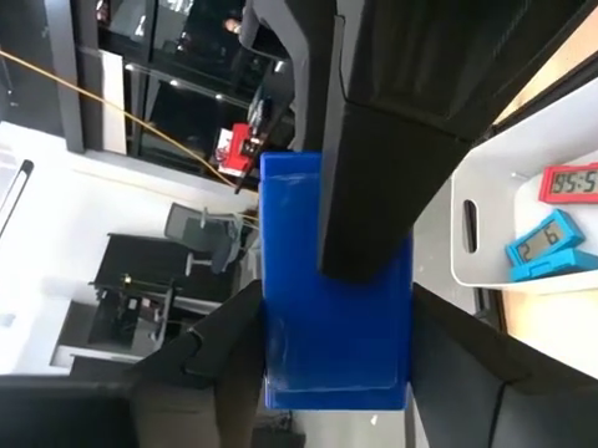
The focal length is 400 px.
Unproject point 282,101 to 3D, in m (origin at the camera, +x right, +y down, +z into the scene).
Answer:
(-0.095, -0.681, 2.246)

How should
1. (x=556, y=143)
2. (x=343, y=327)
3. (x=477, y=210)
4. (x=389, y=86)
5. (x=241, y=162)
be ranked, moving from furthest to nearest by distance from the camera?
(x=241, y=162), (x=477, y=210), (x=556, y=143), (x=343, y=327), (x=389, y=86)

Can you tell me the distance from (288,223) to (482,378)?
2.02 inches

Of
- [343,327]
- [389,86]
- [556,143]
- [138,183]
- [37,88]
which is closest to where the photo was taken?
[389,86]

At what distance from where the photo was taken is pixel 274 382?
0.10 m

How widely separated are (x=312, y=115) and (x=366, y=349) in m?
0.06

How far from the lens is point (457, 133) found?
0.243 ft

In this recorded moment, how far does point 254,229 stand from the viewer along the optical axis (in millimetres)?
4767

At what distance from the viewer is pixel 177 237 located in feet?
14.34

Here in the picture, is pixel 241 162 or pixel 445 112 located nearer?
pixel 445 112

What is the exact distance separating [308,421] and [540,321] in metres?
2.53

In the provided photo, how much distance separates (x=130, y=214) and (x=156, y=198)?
1.126 feet

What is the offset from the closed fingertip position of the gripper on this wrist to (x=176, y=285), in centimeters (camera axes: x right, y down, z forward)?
(-126.3, 61.0, 398.1)

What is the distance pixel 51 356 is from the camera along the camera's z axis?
3646mm

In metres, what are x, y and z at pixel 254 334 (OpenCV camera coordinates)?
(-0.009, 0.022, 0.081)

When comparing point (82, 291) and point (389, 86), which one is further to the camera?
point (82, 291)

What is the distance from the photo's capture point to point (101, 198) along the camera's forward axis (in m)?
4.30

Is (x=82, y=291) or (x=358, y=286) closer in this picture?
(x=358, y=286)

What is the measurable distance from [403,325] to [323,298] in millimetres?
19

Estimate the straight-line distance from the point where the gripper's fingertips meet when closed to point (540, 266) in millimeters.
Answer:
319

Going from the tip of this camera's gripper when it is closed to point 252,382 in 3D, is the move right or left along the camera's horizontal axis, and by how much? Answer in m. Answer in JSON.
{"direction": "left", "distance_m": 0.018}

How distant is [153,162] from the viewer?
4.67 meters

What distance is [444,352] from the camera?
76 millimetres

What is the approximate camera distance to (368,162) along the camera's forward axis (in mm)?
75

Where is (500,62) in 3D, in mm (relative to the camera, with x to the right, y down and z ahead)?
(33, -27, 67)

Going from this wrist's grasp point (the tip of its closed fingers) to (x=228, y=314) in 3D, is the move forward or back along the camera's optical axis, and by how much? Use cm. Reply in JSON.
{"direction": "back", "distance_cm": 2.8}

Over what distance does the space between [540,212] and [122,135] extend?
4522mm
